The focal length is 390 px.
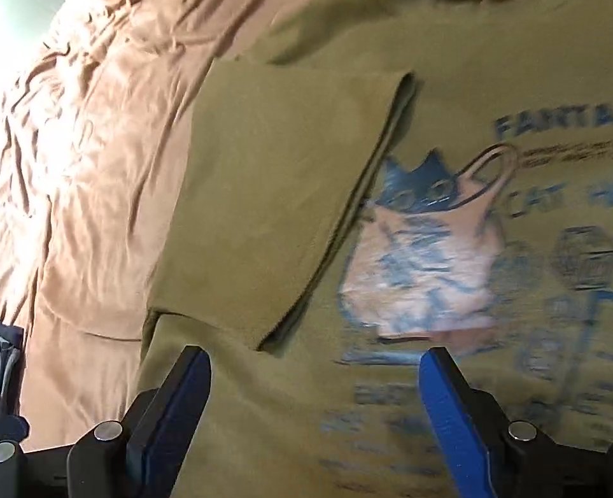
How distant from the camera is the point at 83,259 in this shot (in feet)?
1.26

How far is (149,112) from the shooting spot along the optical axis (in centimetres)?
41.2

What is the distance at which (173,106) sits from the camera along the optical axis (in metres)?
0.38

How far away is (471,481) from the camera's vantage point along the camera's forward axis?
0.231 feet

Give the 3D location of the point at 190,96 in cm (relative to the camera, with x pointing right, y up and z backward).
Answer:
(-11.2, 14.8, -36.6)

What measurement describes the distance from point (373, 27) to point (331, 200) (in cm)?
13.8

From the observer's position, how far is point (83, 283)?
0.37 meters

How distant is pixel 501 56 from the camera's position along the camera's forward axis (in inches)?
7.64

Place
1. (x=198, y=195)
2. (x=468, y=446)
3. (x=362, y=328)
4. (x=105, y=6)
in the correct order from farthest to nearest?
(x=105, y=6) → (x=198, y=195) → (x=362, y=328) → (x=468, y=446)

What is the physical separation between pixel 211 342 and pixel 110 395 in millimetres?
129

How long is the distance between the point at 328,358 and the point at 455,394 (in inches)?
4.23

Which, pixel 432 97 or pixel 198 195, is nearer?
pixel 432 97

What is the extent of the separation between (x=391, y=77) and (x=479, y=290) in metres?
0.14

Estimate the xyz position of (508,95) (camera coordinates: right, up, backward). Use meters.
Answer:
(0.105, 0.081, -0.185)

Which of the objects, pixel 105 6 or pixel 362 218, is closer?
pixel 362 218

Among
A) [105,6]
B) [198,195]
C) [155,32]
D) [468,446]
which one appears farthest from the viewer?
[105,6]

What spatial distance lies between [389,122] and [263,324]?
0.13 meters

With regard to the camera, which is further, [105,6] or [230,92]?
[105,6]

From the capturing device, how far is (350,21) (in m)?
0.26

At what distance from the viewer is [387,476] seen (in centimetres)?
15.5

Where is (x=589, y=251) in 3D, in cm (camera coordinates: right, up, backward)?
(11.6, 0.0, -13.9)

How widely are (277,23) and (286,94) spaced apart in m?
0.08

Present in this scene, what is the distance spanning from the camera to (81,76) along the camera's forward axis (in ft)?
1.82
